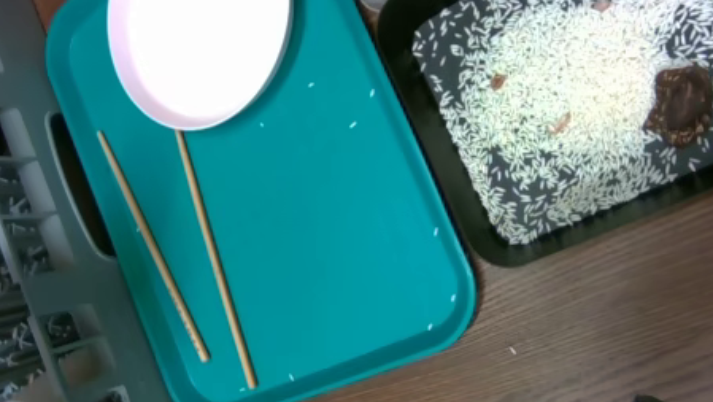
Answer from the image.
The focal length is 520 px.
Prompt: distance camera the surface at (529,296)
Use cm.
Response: 34.0 cm

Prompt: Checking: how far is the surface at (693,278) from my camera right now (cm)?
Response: 29.8 cm

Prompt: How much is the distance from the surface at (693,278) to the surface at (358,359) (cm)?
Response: 23.4 cm

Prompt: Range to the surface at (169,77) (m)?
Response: 0.453 m

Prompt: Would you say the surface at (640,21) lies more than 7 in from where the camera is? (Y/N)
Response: Y

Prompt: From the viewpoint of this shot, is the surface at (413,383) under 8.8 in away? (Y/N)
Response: N

